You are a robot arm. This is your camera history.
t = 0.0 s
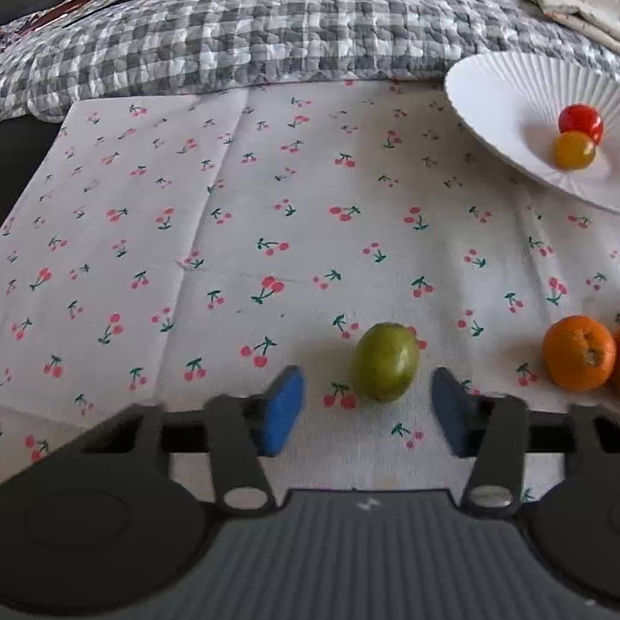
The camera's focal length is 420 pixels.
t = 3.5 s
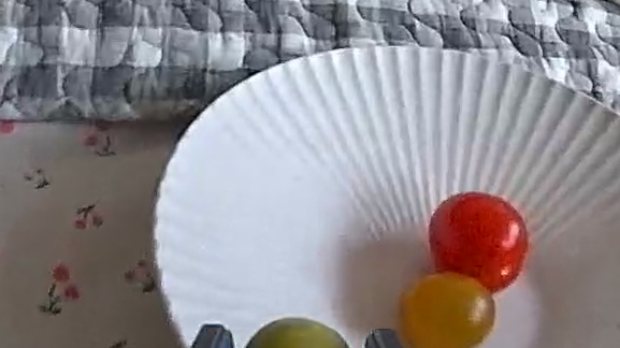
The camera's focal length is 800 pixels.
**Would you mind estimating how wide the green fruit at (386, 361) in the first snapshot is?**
about 2.6 cm

